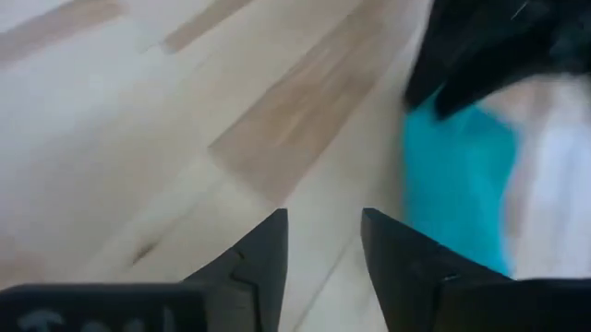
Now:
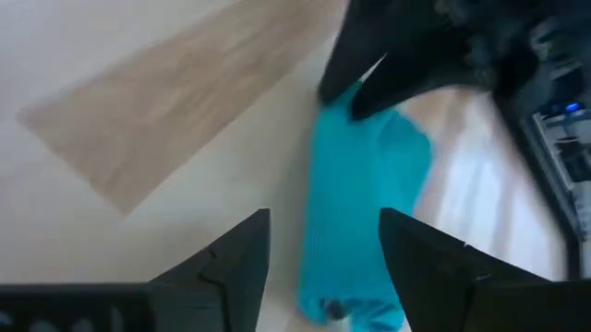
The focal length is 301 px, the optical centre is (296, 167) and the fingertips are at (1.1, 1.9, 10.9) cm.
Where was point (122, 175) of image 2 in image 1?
[268, 183]
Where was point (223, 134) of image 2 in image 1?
[330, 147]
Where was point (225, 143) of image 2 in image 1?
[332, 154]
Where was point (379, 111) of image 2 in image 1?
[460, 109]
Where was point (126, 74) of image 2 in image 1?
[261, 109]
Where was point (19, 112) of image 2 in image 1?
[208, 148]
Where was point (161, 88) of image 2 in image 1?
[283, 117]
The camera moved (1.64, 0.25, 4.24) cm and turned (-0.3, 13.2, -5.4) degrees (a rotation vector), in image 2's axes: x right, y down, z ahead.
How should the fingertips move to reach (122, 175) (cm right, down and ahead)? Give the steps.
Match in image 1: (268, 183)
Lens distortion: small
Corrected for the turn = (268, 183) rotated by (0.3, -13.2, 5.4) degrees = (194, 176)
Disparity in x = 194 - 122 = 72 px
Pixels from centre = 194 - 296 = -102 px
Depth = (focal length * move right - pixels from centre * move ahead) / disparity = (301 * 1.64 - (-102) * 4.24) / 72 = (493.64 - (-432.48)) / 72 = 926.12 / 72 = 12.9 cm
Right of the camera = (x - centre x) * depth / focal length = (122 - 296) * 12.9 / 301 = -7.5 cm
Down from the camera = (y - centre y) * depth / focal length = (175 - 167) * 12.9 / 301 = 0.3 cm
From the fingertips = (right, down, depth) - fingertips = (-7.5, 0.3, 12.9) - (1.1, 1.9, 10.9) = (-8.6, -1.6, 2.0) cm
If I closed now, would that point be between the fingertips? no
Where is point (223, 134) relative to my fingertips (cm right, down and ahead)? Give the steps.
Match in image 1: (330, 147)
Lens distortion: small
Corrected for the turn = (330, 147) rotated by (0.3, -13.2, 5.4) degrees = (262, 145)
Disparity in x = 262 - 223 = 39 px
Pixels from centre = 262 - 296 = -34 px
Depth = (focal length * move right - pixels from centre * move ahead) / disparity = (301 * 1.64 - (-34) * 4.24) / 39 = (493.64 - (-144.16)) / 39 = 637.8 / 39 = 16.4 cm
Right of the camera = (x - centre x) * depth / focal length = (223 - 296) * 16.4 / 301 = -4.0 cm
Down from the camera = (y - centre y) * depth / focal length = (134 - 167) * 16.4 / 301 = -1.8 cm
From the fingertips = (right, down, depth) - fingertips = (-4.0, -1.8, 16.4) - (1.1, 1.9, 10.9) = (-5.1, -3.7, 5.5) cm
If I closed now, would that point be between the fingertips? no
